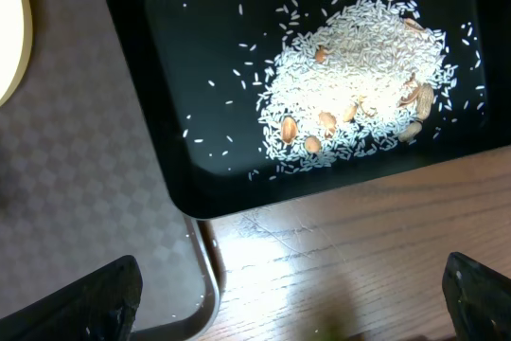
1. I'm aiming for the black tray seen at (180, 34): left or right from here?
I'd say left.
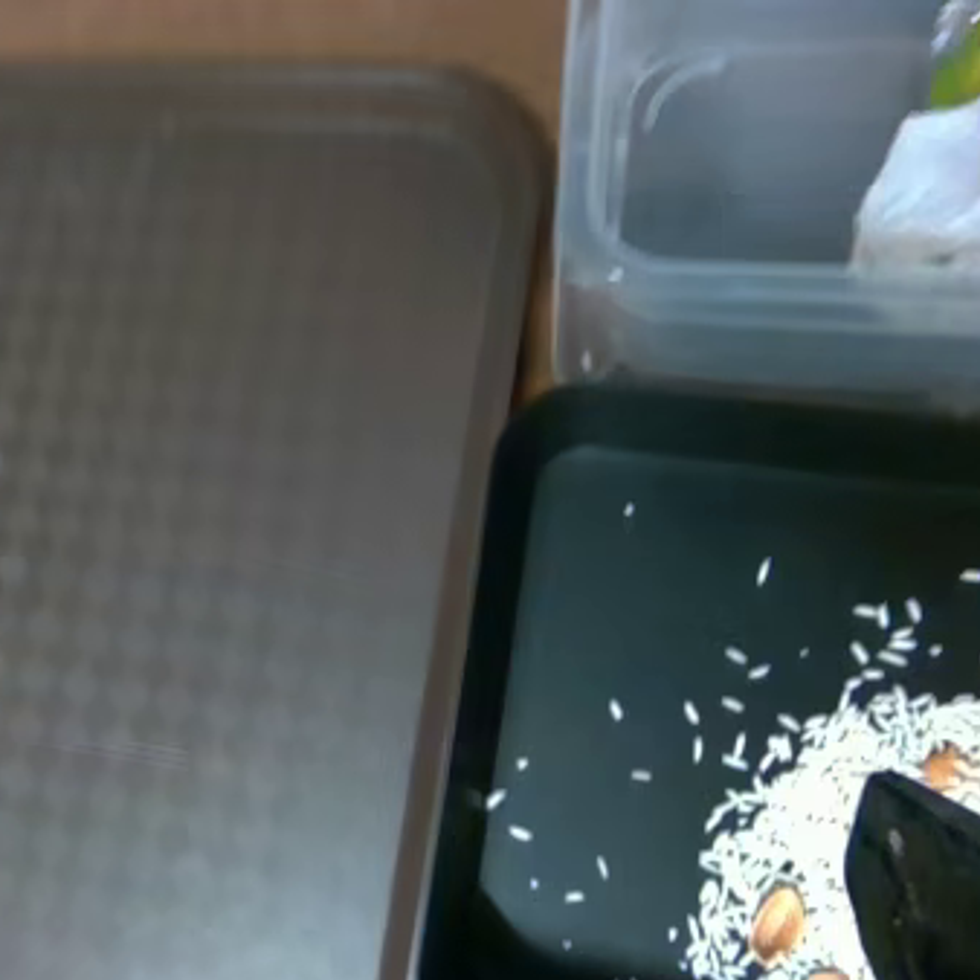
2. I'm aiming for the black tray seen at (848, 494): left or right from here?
I'd say right.
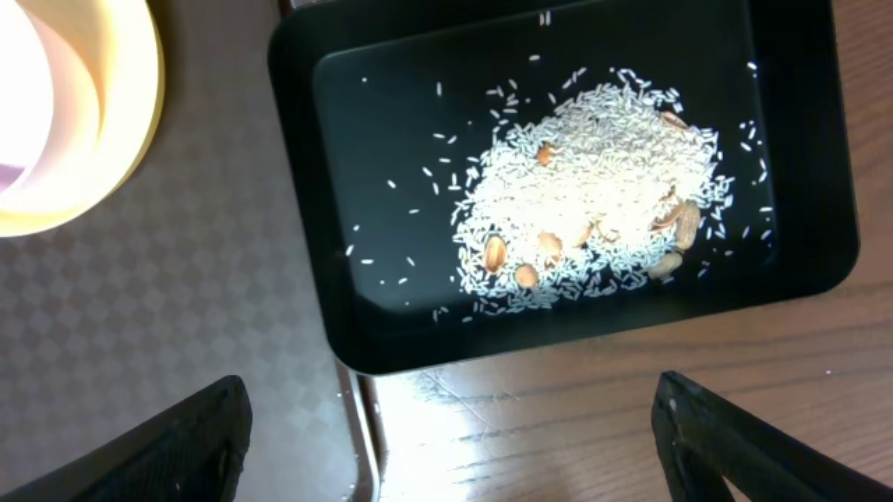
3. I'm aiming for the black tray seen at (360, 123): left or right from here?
I'd say left.
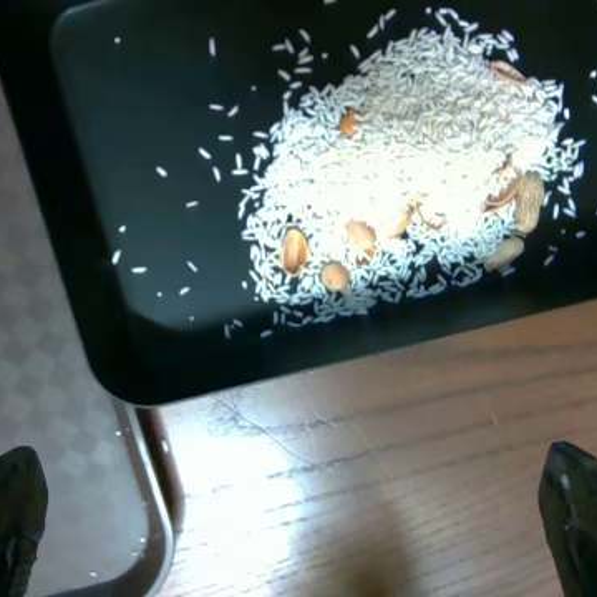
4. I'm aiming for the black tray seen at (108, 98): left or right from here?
I'd say left.
